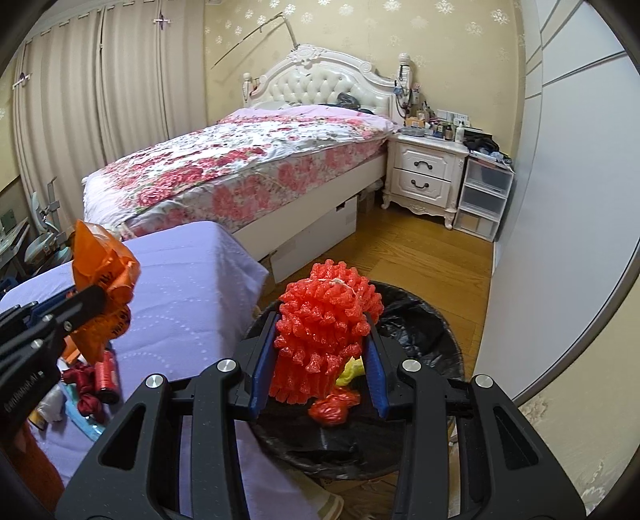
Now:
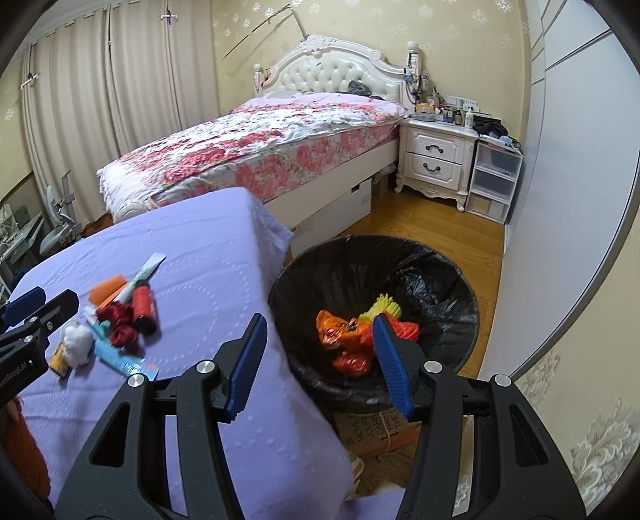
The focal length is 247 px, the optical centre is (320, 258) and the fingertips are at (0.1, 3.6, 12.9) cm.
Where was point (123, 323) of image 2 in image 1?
[86, 392]
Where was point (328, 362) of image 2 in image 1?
[302, 412]
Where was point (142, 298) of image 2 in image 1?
[103, 368]
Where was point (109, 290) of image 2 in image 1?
[75, 344]
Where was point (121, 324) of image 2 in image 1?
[85, 393]
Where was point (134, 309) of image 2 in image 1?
[96, 377]
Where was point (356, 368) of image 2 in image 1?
[330, 417]
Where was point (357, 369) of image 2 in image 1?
[331, 418]
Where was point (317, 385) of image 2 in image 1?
[285, 458]
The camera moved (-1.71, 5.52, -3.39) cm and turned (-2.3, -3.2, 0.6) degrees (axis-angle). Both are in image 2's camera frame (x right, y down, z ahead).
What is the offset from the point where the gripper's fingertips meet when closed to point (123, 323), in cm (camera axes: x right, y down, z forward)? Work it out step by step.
Same point in image 1: (86, 392)
Lens distortion: too large to triangulate
Estimated depth ≈ 16.5 cm
Right of the camera ≈ -17.9 cm
Down from the camera ≈ 5.9 cm
From the fingertips = (right, down, depth) - fingertips = (-17.9, 5.9, 16.5) - (0.1, 3.6, 12.9) = (-18.0, 2.3, 3.6) cm
Between the fingers? no
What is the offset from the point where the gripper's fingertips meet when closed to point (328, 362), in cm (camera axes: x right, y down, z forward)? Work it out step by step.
Same point in image 1: (302, 412)
Lens distortion: too large to triangulate
Estimated depth ≈ 34.2 cm
Right of the camera ≈ 1.2 cm
Down from the camera ≈ 15.3 cm
From the fingertips = (right, down, depth) - fingertips = (1.2, 15.3, 34.2) - (0.1, 3.6, 12.9) = (1.1, 11.7, 21.3) cm
Between the fingers? no
